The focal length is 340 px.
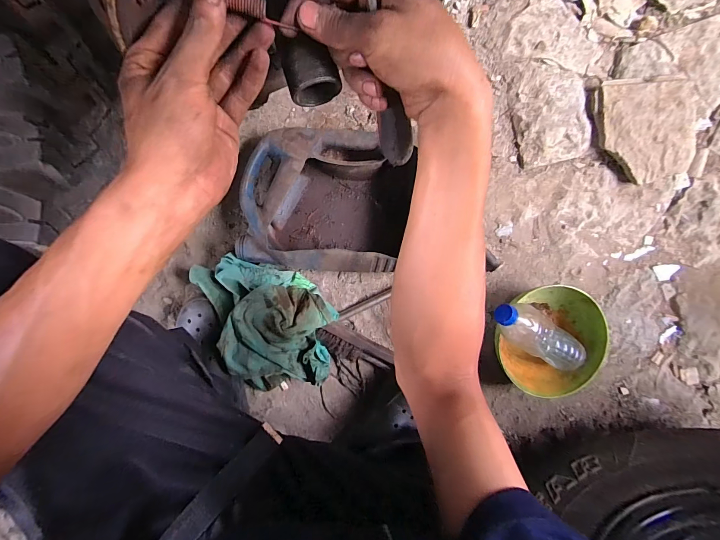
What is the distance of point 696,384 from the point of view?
63.9 centimetres

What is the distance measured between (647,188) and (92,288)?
845mm

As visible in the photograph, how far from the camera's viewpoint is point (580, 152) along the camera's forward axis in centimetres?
63.9

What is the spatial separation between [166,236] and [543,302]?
2.105ft

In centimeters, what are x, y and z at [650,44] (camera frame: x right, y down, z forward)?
(53.8, -41.9, 63.6)

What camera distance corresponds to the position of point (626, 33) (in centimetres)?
64.0

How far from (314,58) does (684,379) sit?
2.732 feet

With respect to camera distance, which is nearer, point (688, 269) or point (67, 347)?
point (67, 347)

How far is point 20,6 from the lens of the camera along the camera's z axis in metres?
0.439

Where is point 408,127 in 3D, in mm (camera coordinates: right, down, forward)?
(40, -119, 285)

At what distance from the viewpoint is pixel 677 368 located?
0.647 m

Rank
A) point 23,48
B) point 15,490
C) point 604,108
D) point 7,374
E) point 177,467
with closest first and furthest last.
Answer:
point 7,374 → point 15,490 → point 177,467 → point 23,48 → point 604,108

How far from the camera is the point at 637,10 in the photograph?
631mm

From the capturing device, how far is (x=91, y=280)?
210 millimetres

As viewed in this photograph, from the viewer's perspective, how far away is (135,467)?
0.325m

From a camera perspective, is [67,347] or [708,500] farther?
[708,500]

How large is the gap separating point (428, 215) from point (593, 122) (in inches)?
21.75

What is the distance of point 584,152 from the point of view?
64.0 cm

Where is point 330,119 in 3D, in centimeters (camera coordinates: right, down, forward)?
(-5.6, -28.1, 64.2)

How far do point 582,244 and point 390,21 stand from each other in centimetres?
61.6

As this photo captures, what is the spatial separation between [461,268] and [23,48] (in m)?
0.577

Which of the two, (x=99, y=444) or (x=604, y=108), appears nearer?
(x=99, y=444)

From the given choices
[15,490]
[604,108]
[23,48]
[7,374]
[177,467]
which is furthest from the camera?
[604,108]
